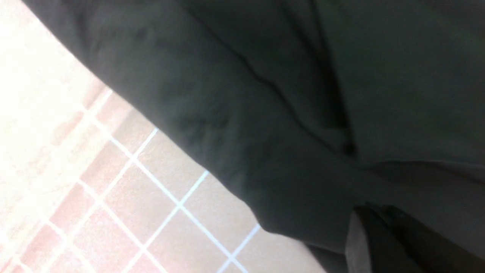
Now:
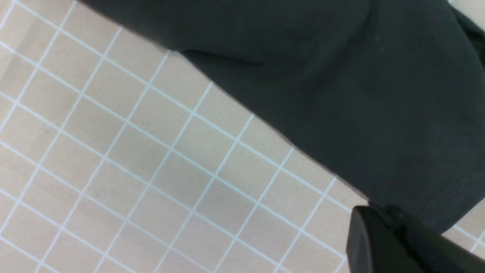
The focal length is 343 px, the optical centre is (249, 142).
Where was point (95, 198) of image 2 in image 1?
out of view
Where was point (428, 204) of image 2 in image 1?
out of view
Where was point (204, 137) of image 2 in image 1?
out of view
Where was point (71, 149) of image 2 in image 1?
out of view
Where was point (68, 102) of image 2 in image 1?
[123, 255]
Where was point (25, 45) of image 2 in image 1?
[89, 172]
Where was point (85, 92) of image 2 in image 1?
[146, 247]
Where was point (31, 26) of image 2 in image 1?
[101, 149]
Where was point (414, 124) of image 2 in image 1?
out of view
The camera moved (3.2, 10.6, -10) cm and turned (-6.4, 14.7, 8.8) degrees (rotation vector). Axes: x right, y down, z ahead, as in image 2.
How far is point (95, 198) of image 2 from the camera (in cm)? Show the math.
Same point in image 1: out of view, so can't triangulate
Depth ~ 32.3 cm
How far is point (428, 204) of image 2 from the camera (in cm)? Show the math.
Same point in image 1: out of view, so can't triangulate
Depth ~ 31.2 cm
